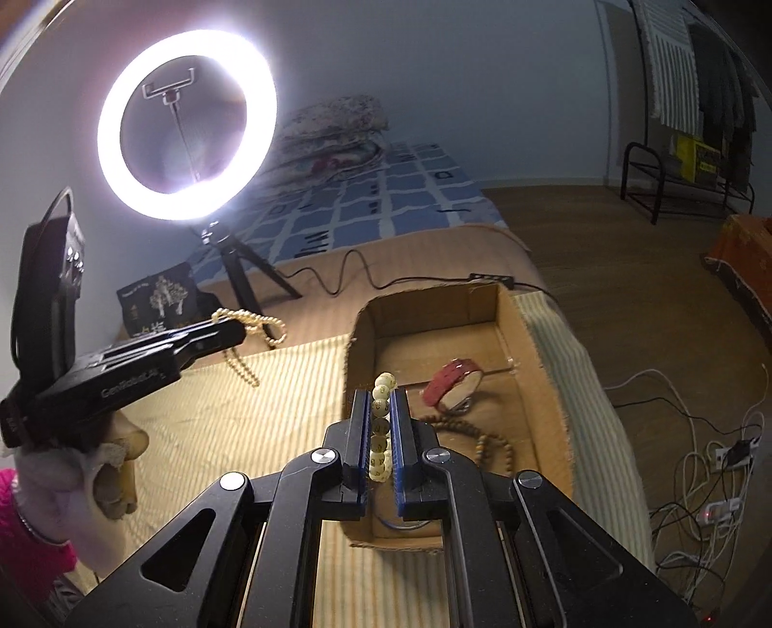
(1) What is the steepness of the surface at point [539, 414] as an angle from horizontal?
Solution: Approximately 81°.
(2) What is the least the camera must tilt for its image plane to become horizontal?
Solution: Approximately 50°.
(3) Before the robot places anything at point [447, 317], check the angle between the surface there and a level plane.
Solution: Approximately 80°.
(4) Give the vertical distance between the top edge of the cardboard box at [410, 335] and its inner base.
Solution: Approximately 6 cm.
